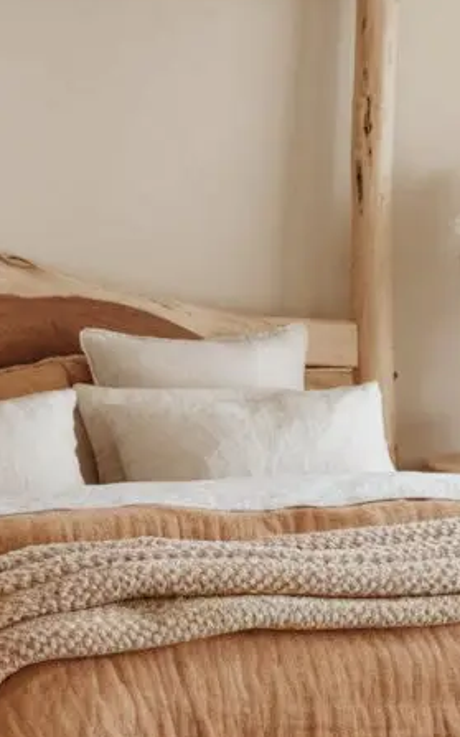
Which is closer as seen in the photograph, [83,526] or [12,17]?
[83,526]

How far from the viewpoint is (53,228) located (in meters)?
4.68

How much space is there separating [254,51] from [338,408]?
1074mm

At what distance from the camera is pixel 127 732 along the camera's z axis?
2.67 metres

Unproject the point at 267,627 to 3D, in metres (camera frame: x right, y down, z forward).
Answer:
(0.06, 0.38, 2.82)

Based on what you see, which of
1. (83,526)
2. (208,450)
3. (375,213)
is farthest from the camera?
(375,213)

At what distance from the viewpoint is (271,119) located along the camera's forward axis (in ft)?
16.2

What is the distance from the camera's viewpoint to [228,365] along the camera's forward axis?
178 inches

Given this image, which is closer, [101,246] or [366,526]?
[366,526]

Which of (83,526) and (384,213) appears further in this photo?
(384,213)

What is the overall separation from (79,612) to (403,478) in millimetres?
1303

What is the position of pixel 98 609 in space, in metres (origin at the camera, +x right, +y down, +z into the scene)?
(-0.19, 0.35, 2.80)

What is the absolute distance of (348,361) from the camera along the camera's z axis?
496 centimetres

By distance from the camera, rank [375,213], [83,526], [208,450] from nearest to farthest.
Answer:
[83,526] → [208,450] → [375,213]

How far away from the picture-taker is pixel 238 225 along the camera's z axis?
4929 mm

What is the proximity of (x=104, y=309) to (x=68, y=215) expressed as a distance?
0.84 ft

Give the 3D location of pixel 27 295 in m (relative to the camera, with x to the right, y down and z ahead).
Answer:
(-0.49, -0.17, 4.57)

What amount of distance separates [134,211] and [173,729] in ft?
7.46

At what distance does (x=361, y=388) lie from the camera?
175 inches

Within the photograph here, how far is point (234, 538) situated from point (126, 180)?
5.45 ft

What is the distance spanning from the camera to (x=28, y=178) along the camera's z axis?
4644 millimetres

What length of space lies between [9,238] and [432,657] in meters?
2.08

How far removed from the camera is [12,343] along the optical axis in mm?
4527
